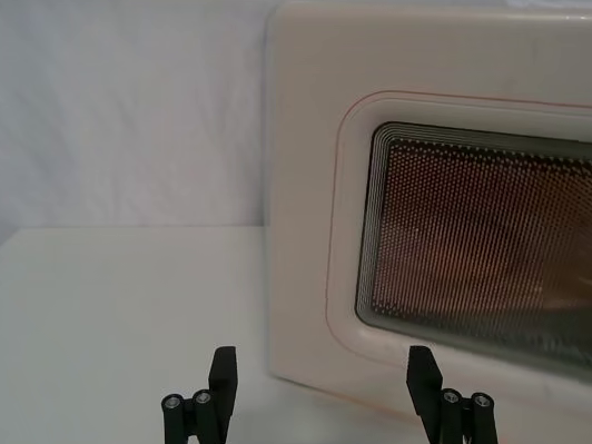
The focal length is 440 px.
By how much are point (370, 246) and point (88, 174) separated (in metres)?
0.404

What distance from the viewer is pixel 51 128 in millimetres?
505

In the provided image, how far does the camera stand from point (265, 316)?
41.0 centimetres

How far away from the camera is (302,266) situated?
27.2 centimetres

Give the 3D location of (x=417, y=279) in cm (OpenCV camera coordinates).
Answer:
(7.6, 3.6, 27.7)

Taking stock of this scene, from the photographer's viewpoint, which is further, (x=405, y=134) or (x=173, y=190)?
(x=173, y=190)

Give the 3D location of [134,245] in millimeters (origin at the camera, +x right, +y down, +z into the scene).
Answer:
(-189, 27, 517)

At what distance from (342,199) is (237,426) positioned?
16.9 cm

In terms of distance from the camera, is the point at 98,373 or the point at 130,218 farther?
the point at 130,218

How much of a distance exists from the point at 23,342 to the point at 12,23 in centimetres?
32.8

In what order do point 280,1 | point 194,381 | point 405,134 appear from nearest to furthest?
point 405,134, point 194,381, point 280,1

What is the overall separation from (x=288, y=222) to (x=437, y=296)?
10.6cm

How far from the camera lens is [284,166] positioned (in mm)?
245

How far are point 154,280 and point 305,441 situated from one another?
24.2 cm

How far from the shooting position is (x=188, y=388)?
1.083 ft

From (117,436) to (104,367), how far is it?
0.223ft

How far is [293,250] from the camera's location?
0.876ft

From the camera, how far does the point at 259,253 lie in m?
0.519

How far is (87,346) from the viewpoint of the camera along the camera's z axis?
0.361 metres

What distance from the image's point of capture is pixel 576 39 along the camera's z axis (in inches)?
8.10

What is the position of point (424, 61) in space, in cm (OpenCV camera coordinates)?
(6.6, -8.3, 22.5)

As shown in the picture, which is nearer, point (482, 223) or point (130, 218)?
point (482, 223)

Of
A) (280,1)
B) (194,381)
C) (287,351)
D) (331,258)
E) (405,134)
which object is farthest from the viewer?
(280,1)
